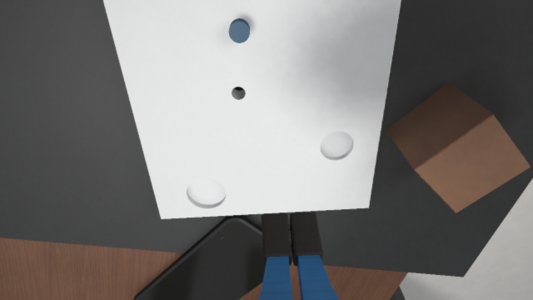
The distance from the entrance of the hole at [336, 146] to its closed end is 4 millimeters.
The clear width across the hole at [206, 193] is 28 millimeters.
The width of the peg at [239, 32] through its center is 11 millimeters.
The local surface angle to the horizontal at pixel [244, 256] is 0°.
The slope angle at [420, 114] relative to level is 90°.
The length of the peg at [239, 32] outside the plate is 8 millimeters.
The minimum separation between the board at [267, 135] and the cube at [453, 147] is 9 millimeters.
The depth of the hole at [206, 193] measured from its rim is 4 millimeters.
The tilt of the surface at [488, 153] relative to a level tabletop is 0°.
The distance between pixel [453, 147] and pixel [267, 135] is 107 millimeters.
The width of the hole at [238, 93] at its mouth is 8 millimeters.
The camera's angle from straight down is 32°.
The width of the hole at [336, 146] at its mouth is 22 millimeters.
